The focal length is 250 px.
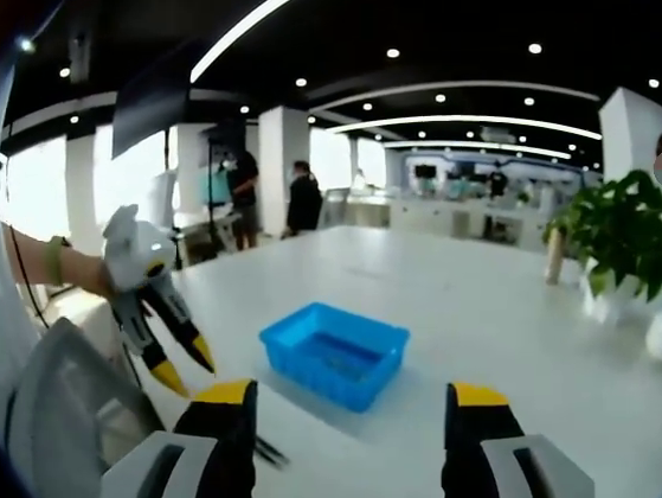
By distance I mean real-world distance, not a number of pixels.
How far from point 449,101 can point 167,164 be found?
4.284m

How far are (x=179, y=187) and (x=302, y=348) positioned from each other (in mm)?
4250

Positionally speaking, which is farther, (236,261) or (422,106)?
(422,106)

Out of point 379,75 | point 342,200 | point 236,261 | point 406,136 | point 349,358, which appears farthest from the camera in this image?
point 406,136

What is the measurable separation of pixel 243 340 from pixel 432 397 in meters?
0.306

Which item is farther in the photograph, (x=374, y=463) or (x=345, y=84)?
(x=345, y=84)

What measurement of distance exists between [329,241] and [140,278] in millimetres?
871

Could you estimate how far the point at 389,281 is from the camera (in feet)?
2.003

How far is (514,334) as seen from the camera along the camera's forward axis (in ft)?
1.107

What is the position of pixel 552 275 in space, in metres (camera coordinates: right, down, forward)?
(0.641, 0.070, 0.518)

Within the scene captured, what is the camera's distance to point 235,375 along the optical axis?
30.4 centimetres

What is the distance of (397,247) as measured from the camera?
931 millimetres

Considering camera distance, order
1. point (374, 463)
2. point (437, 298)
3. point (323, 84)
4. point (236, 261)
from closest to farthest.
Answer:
point (374, 463) → point (437, 298) → point (236, 261) → point (323, 84)

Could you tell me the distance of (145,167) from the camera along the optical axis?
9.995 ft

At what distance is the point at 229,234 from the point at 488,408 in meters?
2.689

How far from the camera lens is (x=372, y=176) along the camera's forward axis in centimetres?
507.0

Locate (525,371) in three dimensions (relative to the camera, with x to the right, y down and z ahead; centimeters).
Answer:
(27.7, 17.5, 24.9)

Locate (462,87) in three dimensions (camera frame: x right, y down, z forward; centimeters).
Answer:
(187.0, -243.2, 277.2)

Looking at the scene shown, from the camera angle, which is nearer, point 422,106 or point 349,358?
point 349,358

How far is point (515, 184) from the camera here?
397.8 cm

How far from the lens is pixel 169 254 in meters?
0.223

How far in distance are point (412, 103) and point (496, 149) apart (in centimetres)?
208.7

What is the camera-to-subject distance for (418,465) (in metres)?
0.161
